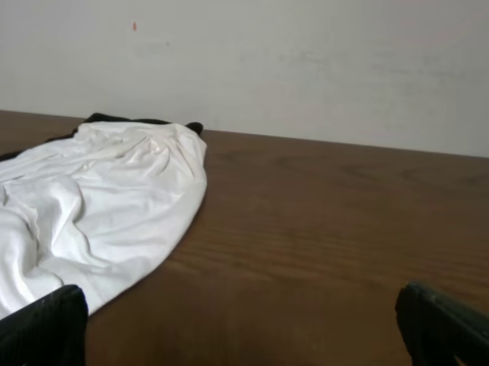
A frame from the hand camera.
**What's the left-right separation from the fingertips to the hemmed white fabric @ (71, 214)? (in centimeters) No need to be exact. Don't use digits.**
left: seventeen centimetres

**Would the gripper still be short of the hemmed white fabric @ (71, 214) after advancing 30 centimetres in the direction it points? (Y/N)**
N

